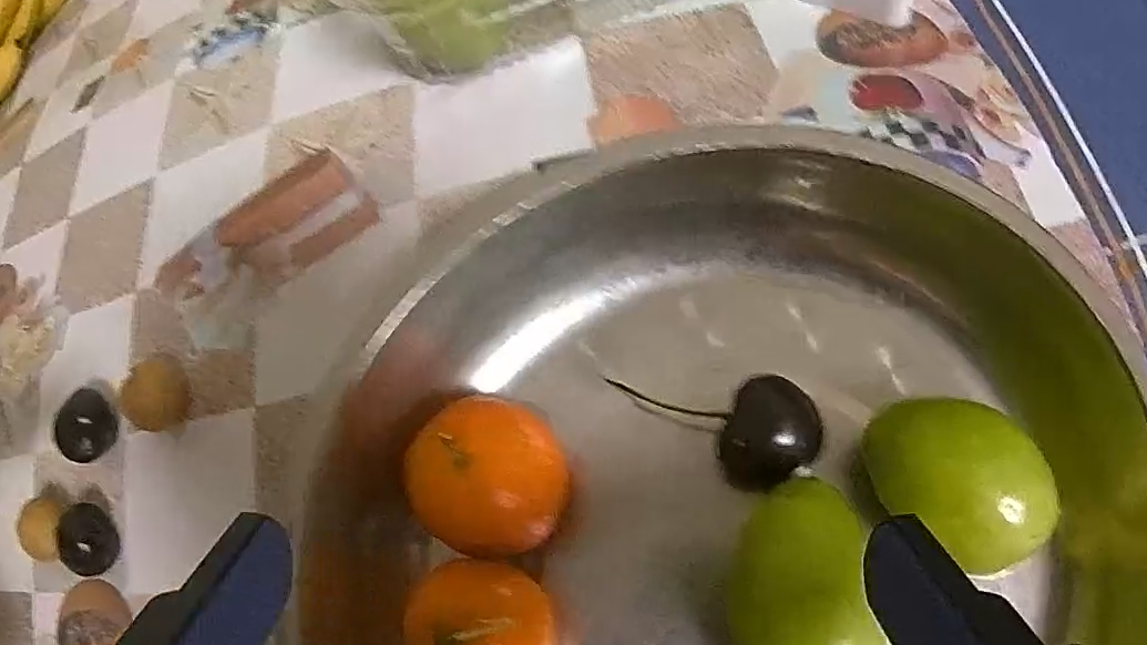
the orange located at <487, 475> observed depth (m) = 0.155
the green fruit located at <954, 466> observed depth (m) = 0.134
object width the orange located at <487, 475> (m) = 0.041
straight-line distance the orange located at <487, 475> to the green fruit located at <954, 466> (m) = 0.108
